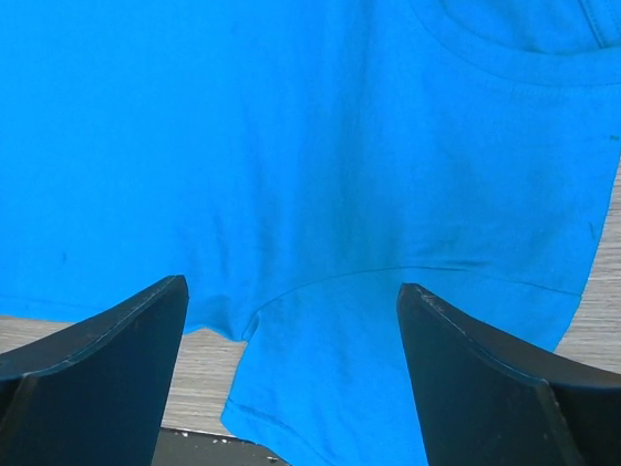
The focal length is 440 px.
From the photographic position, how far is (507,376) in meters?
0.074

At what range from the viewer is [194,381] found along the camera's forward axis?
0.301 meters

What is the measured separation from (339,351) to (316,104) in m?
0.152

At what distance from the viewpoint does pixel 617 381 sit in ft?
0.229

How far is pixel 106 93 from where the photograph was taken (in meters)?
0.306

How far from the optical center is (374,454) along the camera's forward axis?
266 mm

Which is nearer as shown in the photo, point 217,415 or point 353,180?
point 353,180

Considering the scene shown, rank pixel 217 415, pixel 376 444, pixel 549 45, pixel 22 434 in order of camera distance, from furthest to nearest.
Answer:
pixel 217 415, pixel 376 444, pixel 549 45, pixel 22 434

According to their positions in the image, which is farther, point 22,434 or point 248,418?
point 248,418

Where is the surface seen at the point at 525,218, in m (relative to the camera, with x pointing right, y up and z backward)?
(0.117, 0.008, -0.238)

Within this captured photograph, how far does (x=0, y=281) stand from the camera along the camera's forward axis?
341 millimetres

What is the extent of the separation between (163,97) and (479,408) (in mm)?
278

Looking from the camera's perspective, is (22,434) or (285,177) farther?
(285,177)

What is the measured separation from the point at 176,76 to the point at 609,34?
0.819 ft

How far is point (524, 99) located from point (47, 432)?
0.251 meters

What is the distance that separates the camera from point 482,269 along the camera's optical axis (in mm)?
246

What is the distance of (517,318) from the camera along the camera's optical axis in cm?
24.3

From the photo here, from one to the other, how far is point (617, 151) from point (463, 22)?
0.105 metres

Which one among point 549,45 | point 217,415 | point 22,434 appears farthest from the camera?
point 217,415

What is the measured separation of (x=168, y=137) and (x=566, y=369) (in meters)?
0.274

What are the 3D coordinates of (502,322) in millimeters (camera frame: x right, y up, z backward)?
(108, -51, -245)

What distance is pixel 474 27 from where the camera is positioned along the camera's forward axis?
238 mm

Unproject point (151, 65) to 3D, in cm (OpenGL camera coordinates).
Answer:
(-10.9, 11.5, -29.5)
